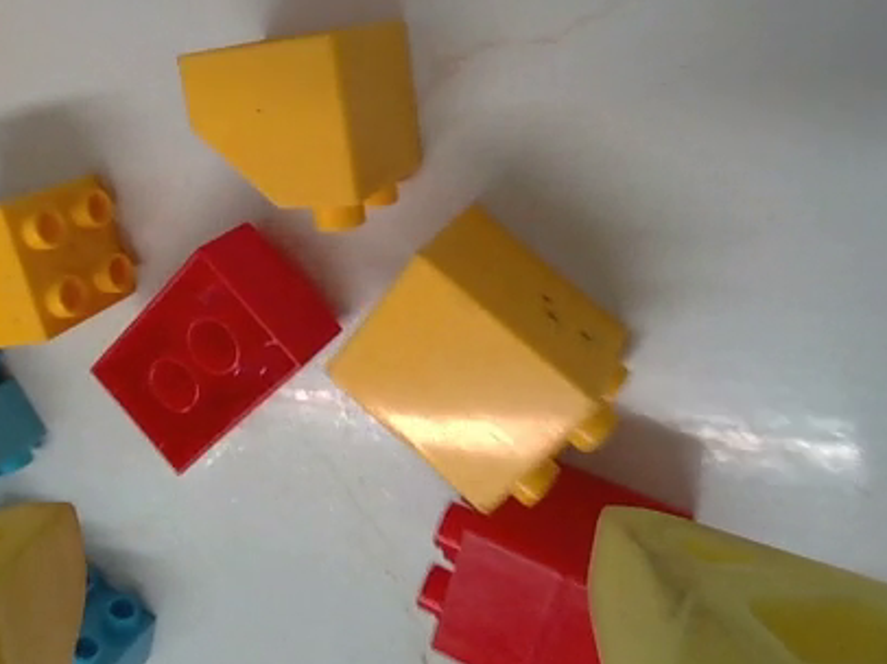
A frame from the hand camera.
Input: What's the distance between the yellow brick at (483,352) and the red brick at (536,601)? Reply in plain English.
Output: roughly 1.9 inches
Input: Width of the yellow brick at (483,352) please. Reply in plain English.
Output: About 1.7 inches across.
